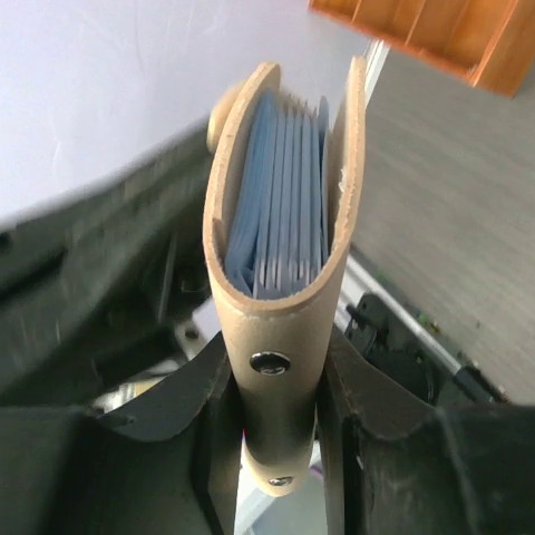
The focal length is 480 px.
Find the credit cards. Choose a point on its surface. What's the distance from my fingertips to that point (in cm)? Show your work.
Where the fingertips would meet: at (279, 332), depth ≈ 14.9 cm
Credit cards: at (280, 190), depth ≈ 9.0 cm
Forward = object depth − fingertip depth = 9.0 − 14.9 = -5.9 cm
Right of the fingertips ≈ 0.1 cm
Down from the fingertips ≈ -3.4 cm
Distance = √(forward² + right² + down²) = √((-5.9)² + 0.1² + (-3.4)²) = 6.8 cm
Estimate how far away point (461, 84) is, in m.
0.416
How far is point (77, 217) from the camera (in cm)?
14.0
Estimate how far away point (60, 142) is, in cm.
48.7
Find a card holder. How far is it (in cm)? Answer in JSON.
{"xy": [282, 323], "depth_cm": 8.0}
